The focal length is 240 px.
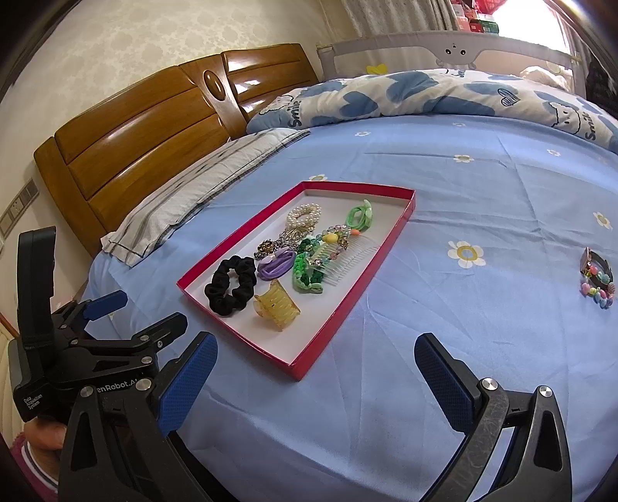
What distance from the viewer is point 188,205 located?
0.536 m

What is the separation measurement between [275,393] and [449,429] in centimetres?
13.6

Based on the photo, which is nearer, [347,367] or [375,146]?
[347,367]

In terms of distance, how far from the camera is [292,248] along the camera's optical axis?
306mm

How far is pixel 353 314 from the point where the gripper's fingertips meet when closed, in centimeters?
9.2

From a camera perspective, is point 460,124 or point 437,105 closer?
point 460,124

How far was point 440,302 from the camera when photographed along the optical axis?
0.644ft

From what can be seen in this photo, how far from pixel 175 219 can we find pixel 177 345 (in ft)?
1.277

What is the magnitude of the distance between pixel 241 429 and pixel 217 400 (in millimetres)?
39

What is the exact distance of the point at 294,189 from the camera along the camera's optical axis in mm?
412

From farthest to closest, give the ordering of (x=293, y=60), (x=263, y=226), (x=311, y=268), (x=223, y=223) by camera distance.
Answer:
1. (x=293, y=60)
2. (x=223, y=223)
3. (x=263, y=226)
4. (x=311, y=268)

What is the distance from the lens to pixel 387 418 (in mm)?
135

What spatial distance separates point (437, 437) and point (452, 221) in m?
0.257

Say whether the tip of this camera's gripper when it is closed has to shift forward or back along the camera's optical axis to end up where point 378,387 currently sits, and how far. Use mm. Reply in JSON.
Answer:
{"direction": "forward", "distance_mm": 26}

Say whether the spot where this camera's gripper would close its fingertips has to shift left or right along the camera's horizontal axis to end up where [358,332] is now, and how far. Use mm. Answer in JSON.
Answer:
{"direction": "right", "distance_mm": 37}

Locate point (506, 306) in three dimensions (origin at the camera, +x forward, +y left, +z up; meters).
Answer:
(0.166, -0.179, -0.038)

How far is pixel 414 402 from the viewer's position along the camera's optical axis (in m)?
0.138

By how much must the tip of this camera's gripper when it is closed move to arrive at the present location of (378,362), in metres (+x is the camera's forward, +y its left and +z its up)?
(0.042, -0.049, -0.040)

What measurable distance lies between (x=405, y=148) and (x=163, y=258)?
1.922 feet

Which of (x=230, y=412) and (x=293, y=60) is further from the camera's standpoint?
(x=293, y=60)

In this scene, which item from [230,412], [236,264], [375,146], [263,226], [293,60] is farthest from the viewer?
[293,60]

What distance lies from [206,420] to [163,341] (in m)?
0.087

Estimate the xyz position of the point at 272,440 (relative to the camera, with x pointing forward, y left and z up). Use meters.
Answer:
(0.140, 0.031, -0.131)

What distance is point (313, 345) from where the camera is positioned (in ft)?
0.584

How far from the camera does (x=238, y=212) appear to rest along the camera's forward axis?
463mm

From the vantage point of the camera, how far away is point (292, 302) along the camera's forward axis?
22.4 centimetres

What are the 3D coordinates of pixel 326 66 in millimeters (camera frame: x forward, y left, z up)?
(1322, -88, 1485)
